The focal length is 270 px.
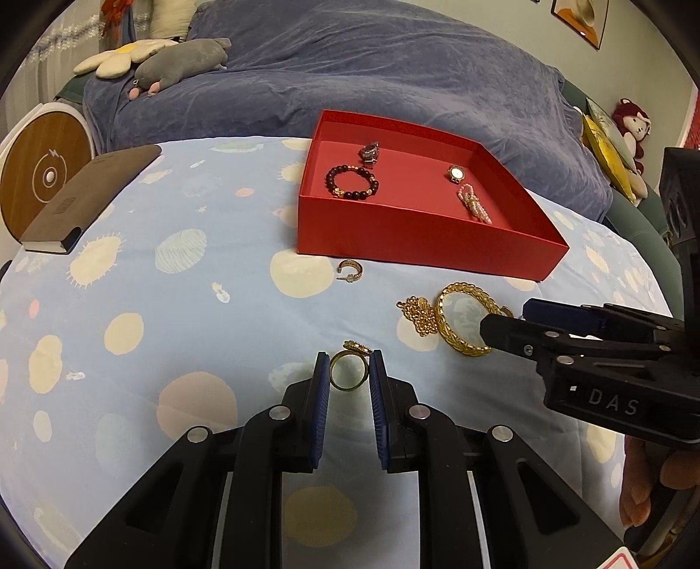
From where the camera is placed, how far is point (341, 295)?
179 mm

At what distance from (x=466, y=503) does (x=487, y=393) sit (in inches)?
4.93

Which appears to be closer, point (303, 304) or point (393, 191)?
point (303, 304)

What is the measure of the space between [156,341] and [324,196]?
0.624ft

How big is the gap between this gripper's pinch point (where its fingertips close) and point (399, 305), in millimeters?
66

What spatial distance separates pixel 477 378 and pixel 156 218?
295 millimetres

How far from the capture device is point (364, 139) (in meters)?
0.34

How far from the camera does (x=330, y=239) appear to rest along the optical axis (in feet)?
0.60

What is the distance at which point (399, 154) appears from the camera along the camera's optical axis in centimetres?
34.2

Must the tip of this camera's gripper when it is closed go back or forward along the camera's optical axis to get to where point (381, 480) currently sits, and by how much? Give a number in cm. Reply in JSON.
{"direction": "back", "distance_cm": 1.9}

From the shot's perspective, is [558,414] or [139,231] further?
[139,231]

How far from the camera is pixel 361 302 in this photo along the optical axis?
0.586 feet

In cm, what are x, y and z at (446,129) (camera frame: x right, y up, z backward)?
(28.2, 49.1, -66.7)

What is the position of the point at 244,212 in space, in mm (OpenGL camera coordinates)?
(-93, 72, -217)

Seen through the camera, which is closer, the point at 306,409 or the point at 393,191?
the point at 306,409

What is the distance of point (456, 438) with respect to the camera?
2.49 inches

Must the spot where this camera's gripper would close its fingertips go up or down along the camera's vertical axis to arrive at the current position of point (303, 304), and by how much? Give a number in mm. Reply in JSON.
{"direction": "up", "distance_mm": 28}

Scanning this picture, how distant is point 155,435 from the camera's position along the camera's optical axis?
0.10 meters

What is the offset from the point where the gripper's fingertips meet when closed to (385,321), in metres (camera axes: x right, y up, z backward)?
(0.022, 0.017, -0.042)

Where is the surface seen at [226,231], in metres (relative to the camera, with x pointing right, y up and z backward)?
(-0.101, 0.051, -0.199)

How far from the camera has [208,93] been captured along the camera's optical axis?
1.859 ft

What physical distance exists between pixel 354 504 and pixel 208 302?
0.15m

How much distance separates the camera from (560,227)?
32.6 centimetres

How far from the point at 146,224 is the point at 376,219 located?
0.21 meters

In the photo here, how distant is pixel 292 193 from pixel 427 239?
138 mm

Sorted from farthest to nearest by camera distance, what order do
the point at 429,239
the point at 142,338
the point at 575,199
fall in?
the point at 575,199 > the point at 429,239 > the point at 142,338

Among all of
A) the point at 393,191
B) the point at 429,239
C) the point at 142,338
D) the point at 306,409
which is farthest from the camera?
the point at 393,191
